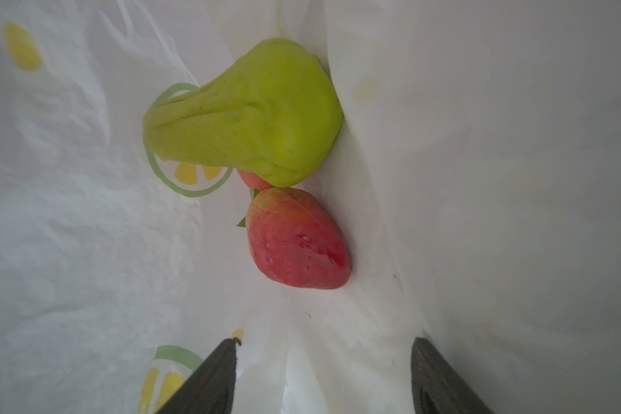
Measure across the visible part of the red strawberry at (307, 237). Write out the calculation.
Actual size ≈ 4.6 cm
Opposite edges: (250, 247), (340, 232)
Size in pixels = sqrt((340 - 250)^2 + (247 - 232)^2) = 91 px
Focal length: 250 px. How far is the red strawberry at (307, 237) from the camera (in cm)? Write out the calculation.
Distance from the camera = focal length * actual size / size in pixels = 250 * 4.6 / 91 = 12.6 cm
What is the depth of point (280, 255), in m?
0.119
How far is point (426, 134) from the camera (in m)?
0.077
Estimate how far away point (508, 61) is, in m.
0.057
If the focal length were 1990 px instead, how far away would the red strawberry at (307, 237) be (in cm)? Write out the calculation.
Distance from the camera = focal length * actual size / size in pixels = 1990 * 4.6 / 91 = 100.6 cm
